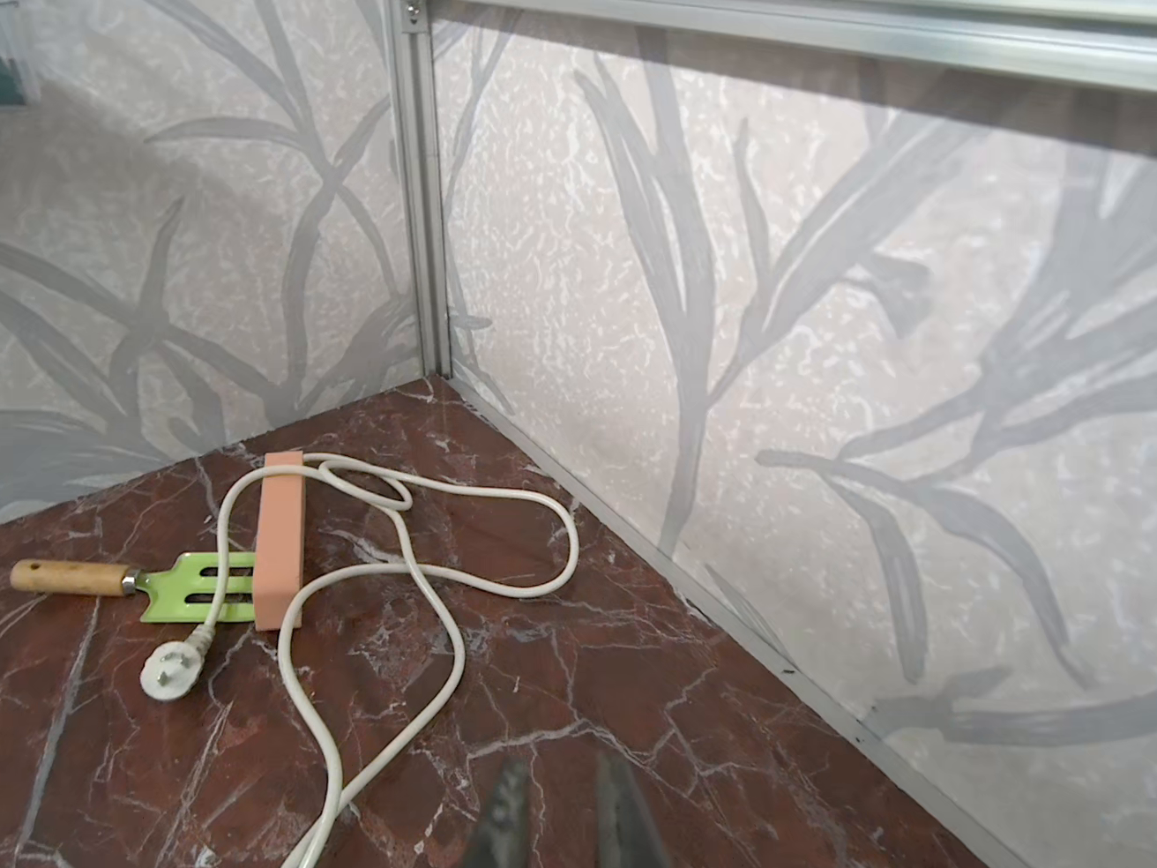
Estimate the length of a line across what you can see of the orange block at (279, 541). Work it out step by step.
Physical size ≈ 12.3 cm
Endpoints: (274, 631), (283, 476)
Size in pixels = √((283 − 274)² + (631 − 476)²) = 155 px
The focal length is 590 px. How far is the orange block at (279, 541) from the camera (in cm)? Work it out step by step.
Depth = focal length × physical size / size in pixels = 590 × 12.3 / 155 = 46.8 cm
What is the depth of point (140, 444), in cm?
61.0
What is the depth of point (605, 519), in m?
0.568
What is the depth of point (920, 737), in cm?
40.6
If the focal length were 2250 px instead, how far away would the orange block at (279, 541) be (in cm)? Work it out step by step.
Depth = focal length × physical size / size in pixels = 2250 × 12.3 / 155 = 178.5 cm
